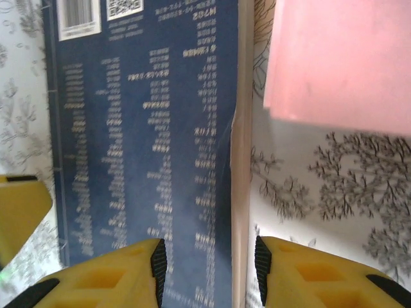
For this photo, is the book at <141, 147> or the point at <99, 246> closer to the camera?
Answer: book at <141, 147>
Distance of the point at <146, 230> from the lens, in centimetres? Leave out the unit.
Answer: 13.0
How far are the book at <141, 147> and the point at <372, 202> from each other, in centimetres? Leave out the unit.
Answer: 10.3
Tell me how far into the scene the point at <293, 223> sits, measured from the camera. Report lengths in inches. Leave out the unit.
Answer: 4.3
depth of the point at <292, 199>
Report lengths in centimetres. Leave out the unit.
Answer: 10.7
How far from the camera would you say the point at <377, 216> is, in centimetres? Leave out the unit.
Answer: 9.4
